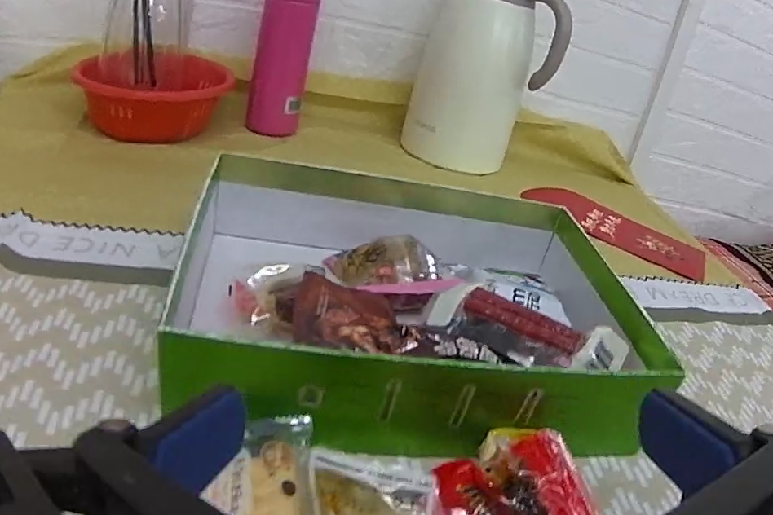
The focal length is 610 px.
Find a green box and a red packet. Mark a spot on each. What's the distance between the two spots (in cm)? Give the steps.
Green box: at (258, 214), depth ≈ 44.0 cm
Red packet: at (607, 226), depth ≈ 67.5 cm
Offset in the image plane ≈ 32.3 cm
Depth offset = 67.5 − 44.0 = 23.5 cm
Total distance = √(offset in the image plane² + depth offset²) = √(32.3² + 23.5²) = 39.9 cm
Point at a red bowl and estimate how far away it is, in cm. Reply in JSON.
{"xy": [132, 115], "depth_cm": 52.6}
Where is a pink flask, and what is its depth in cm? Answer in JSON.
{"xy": [290, 12], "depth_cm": 60.6}
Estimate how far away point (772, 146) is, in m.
0.986
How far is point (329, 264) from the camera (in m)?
0.435
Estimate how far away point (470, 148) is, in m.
0.707
